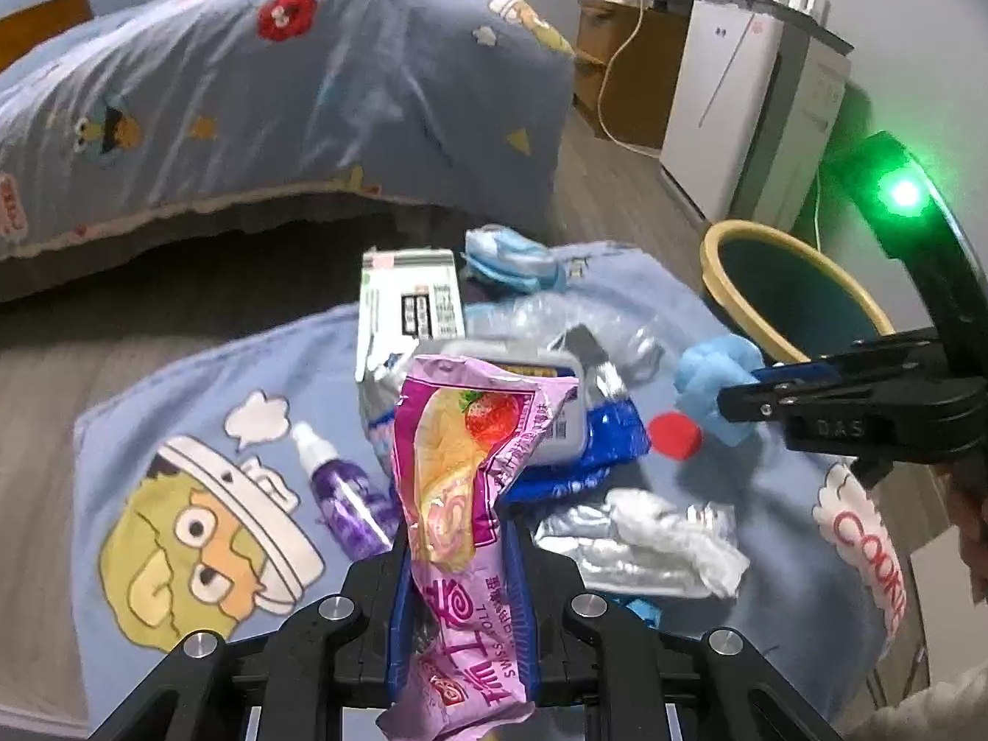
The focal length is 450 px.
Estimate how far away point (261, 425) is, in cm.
26.9
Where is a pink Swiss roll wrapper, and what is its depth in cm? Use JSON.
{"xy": [470, 420], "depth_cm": 11.2}
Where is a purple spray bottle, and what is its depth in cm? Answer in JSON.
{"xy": [364, 520], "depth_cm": 20.8}
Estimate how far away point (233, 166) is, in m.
0.473
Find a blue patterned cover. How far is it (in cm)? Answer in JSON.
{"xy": [392, 74], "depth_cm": 41.3}
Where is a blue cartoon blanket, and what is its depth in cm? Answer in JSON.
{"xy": [196, 527], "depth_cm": 22.6}
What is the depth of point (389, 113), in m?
0.437
